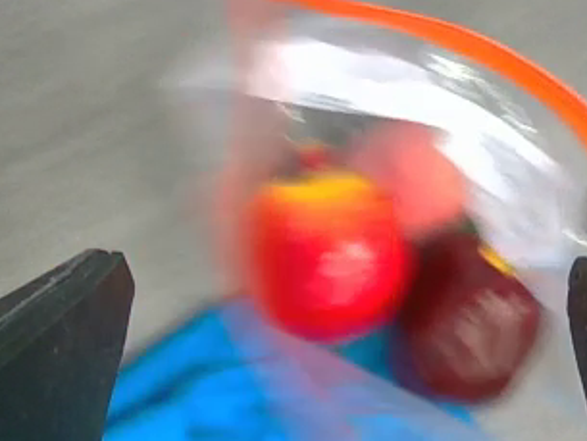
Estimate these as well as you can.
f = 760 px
So how far away from us is the spot at (137, 166) in this picture? Round it. Answer in a sentence.
Answer:
I'd estimate 16 inches.
Can you tell me whether the spot at (20, 199) or the spot at (476, 284) is closer to the camera? Tell me briefly.
Answer:
The spot at (476, 284), it seems.
What's the depth to the spot at (74, 330)? Round it. Answer in a sentence.
Answer:
It's 5 inches away.
Compute the depth of the spot at (166, 314) in camera coordinates. Round it. Answer in a sentence.
Answer:
It's 16 inches away.
Work out how far the spot at (357, 384) is from the spot at (74, 330). Round it. Tell me briefly.
Answer:
Roughly 11 inches.
Find the depth of the spot at (133, 12). Round it. Answer in a sentence.
Answer:
I'd say 16 inches.
Distance of the spot at (357, 384) from camera < 30 inches? (yes/no)
Answer:
Yes
Work out how far the spot at (476, 284) is from the spot at (166, 314). Round it. Tell me briefly.
Answer:
Best guess: 7 inches.
